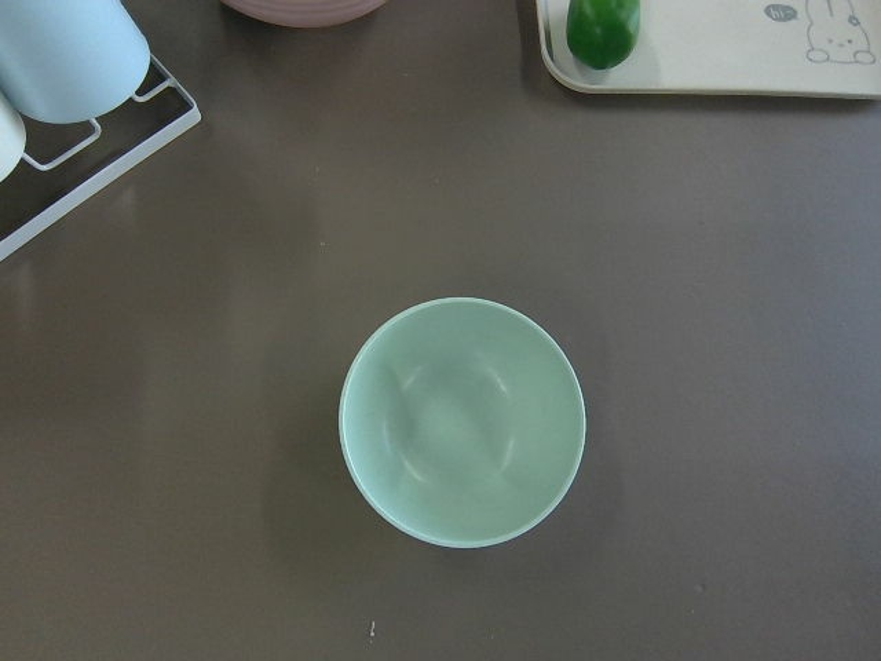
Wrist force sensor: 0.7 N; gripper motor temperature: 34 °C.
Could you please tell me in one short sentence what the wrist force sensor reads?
The wrist force sensor reads 0.7 N.
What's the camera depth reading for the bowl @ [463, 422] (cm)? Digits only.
39.8
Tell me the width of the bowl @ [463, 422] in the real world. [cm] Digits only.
13.5
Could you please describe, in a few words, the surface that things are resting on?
A plain, dark greyish-brown surface
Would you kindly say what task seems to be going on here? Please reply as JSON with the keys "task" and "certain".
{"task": "possibly tabletop handling of dishes and food items", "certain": false}
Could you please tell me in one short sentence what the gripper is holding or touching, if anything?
No gripper is visible in the photo, and nothing appears to be held or touched.
